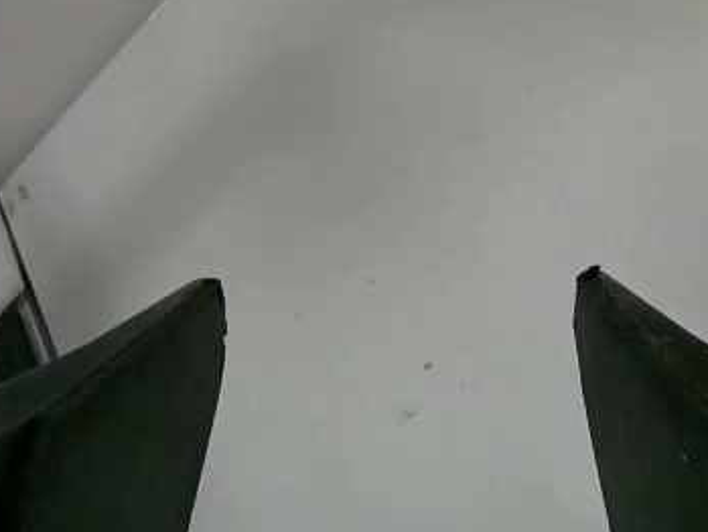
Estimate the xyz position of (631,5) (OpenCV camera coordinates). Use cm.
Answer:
(16.0, -15.0, 43.9)

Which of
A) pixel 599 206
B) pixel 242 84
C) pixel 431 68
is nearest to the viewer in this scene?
pixel 599 206

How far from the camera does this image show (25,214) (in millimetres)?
764

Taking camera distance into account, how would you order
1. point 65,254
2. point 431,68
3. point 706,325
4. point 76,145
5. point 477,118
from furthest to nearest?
point 76,145 → point 65,254 → point 431,68 → point 477,118 → point 706,325

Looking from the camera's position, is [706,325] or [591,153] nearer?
[706,325]

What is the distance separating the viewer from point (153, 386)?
116 mm

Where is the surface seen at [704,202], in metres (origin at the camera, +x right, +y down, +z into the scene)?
(0.167, -0.030, 0.367)

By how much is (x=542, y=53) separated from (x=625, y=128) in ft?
0.276

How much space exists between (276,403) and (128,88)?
15.72 inches

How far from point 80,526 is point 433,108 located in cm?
43.4

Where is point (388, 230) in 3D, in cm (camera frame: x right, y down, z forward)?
(2.1, -2.2, 48.3)

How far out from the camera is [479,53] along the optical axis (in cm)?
49.7

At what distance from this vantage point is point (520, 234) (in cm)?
42.4

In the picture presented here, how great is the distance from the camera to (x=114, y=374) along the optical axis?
10.3 cm

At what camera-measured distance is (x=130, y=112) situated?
73.0 cm

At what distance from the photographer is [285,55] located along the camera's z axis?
624 mm

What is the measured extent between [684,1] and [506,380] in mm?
230

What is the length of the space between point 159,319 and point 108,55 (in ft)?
2.479

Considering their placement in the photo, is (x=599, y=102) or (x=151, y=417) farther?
(x=599, y=102)

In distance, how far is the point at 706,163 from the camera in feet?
1.225

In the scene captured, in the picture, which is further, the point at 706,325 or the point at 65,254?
the point at 65,254

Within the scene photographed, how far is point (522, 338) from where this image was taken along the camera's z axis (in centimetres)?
39.9

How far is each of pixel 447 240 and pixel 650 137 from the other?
0.125 metres
